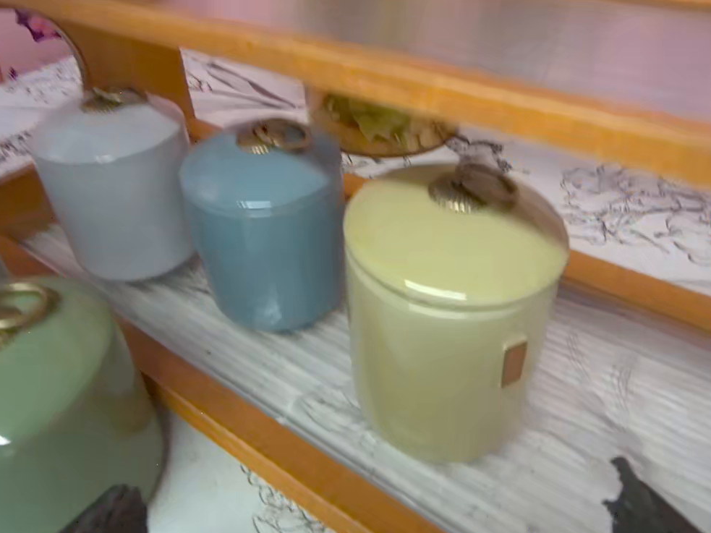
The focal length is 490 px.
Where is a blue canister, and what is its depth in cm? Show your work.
Pixel: (262, 175)
Opposite edges: (250, 122), (294, 328)
Size in the image = √((294 − 250)² + (328 − 122)²) = 211 px
Physical size ≈ 9.8 cm
Distance from the camera = focal length × physical size / size in the image = 490 × 9.8 / 211 = 22.8 cm
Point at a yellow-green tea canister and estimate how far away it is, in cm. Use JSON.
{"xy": [455, 238], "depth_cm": 16.0}
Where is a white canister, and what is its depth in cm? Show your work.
Pixel: (113, 145)
Opposite edges: (107, 91), (115, 280)
Size in the image = √((115 − 107)² + (280 − 91)²) = 189 px
Physical size ≈ 9.5 cm
Distance from the camera = focal length × physical size / size in the image = 490 × 9.5 / 189 = 24.6 cm
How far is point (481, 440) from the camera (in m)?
0.20
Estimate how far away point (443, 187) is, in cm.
17.1
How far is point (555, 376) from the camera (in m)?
0.25
